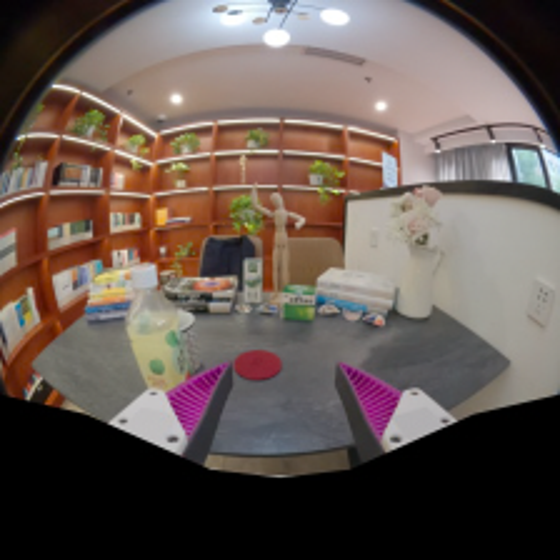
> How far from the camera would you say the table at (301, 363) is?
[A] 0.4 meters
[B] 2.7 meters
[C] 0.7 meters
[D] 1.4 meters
A
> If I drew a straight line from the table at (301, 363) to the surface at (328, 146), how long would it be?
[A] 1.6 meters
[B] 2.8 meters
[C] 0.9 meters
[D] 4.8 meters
B
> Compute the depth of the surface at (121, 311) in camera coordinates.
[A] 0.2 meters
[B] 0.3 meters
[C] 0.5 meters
C
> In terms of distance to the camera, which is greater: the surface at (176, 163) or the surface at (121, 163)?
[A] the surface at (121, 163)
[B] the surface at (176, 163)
B
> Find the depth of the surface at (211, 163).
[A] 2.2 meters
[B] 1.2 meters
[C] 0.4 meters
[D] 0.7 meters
A
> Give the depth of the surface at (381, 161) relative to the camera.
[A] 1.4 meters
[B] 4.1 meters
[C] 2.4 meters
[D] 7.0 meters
C
